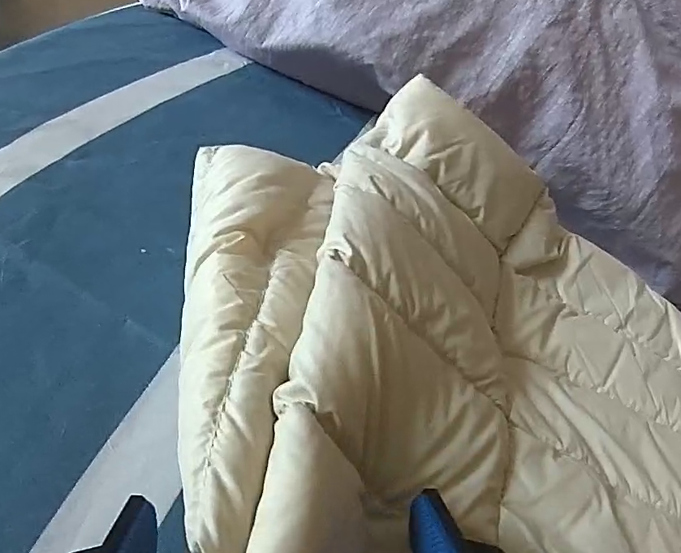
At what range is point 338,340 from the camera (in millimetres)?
124

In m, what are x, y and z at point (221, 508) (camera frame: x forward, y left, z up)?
(0.095, 0.025, -0.049)

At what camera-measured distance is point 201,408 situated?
113mm

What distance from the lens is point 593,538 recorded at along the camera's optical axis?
0.474ft

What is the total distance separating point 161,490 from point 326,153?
23.9 centimetres

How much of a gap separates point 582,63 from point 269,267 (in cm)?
33.2

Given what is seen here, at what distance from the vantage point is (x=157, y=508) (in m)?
0.129

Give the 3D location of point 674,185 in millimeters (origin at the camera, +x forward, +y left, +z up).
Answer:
(371, -296, 96)

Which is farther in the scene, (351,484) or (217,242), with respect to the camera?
(217,242)

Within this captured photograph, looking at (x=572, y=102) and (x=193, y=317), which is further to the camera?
(x=572, y=102)

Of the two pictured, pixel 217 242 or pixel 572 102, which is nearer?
pixel 217 242

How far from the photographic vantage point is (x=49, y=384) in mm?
137

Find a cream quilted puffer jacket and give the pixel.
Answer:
(450, 375)

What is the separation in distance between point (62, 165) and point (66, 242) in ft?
0.167

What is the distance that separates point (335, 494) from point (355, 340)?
0.040 metres

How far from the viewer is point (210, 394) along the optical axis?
0.114 metres

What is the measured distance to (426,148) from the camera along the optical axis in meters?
0.202

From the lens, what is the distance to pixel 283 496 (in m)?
0.096
